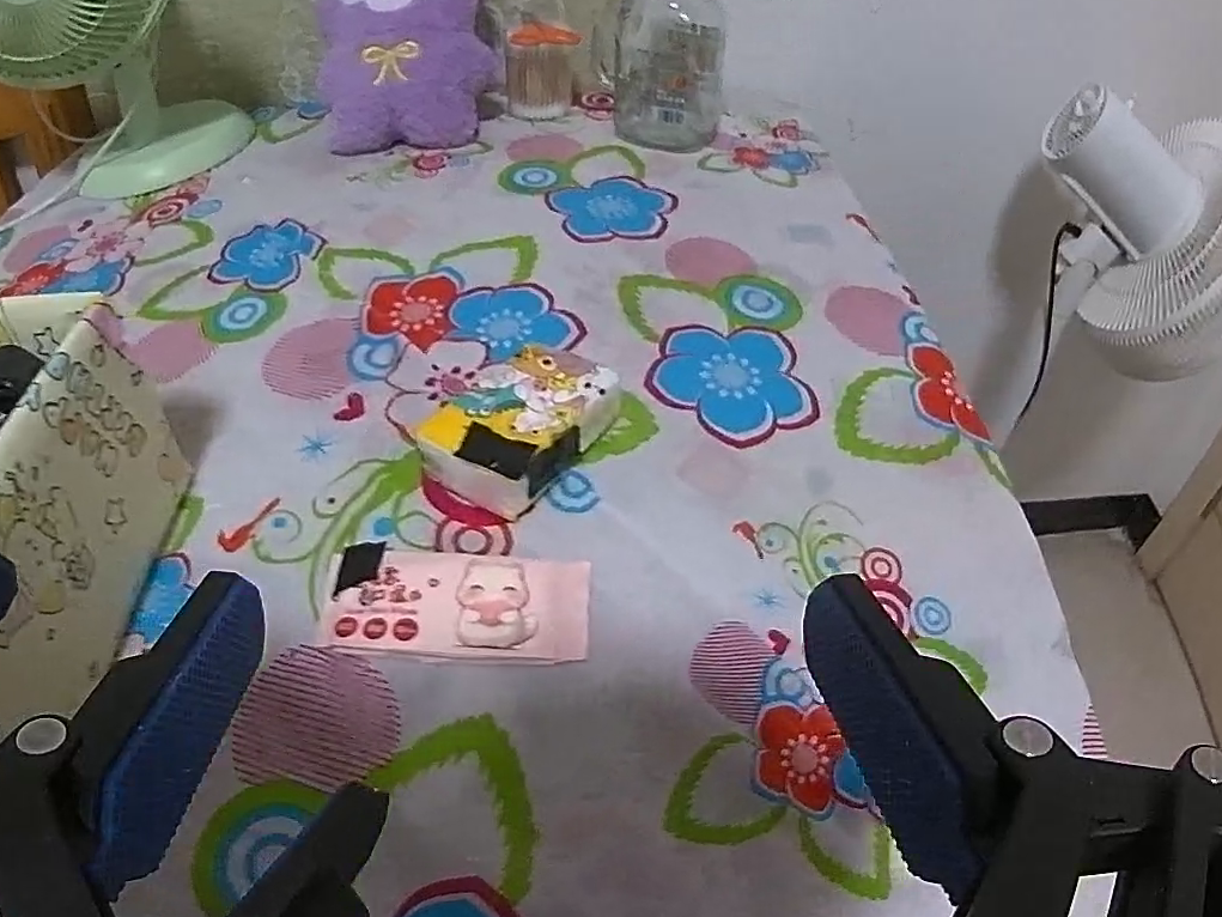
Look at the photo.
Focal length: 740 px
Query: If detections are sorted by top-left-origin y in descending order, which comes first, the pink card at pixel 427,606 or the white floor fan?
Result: the pink card
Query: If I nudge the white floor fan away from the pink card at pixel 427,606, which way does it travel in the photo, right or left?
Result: right
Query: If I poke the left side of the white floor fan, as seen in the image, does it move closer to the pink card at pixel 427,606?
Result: no
